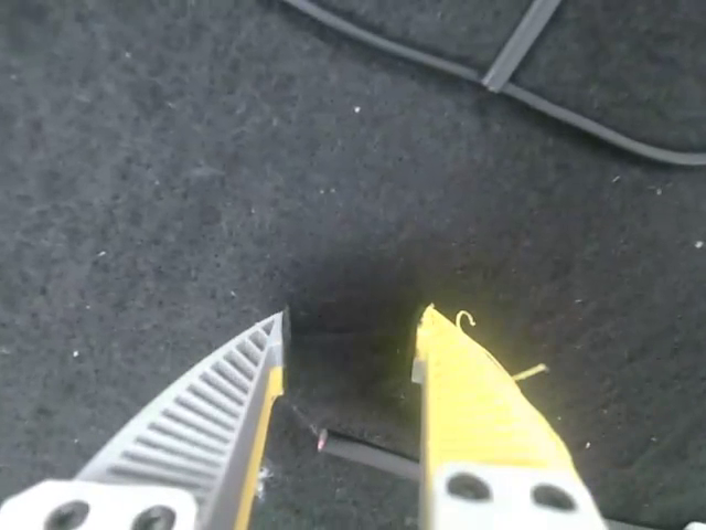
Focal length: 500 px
Depth of the point at (x=611, y=203) from the viewer?
about 4.6 in

Along the viewing direction, how far away is the point at (x=573, y=481)?
about 2.9 in

Which lies at a shorter distance from the camera: the point at (x=236, y=272) or the point at (x=507, y=415)?
the point at (x=507, y=415)

What distance separates the point at (x=248, y=316) from the point at (x=611, y=203)?
about 3.5 in

